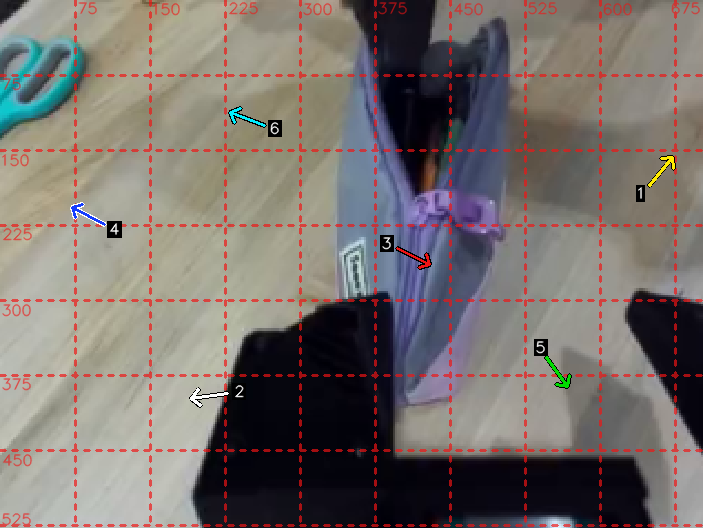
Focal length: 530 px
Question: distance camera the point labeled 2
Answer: 0.327 m.

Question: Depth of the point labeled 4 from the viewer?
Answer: 0.392 m.

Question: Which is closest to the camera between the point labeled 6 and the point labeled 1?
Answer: The point labeled 1.

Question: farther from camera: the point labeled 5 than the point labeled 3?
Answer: Yes.

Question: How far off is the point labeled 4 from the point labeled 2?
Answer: 0.169 m.

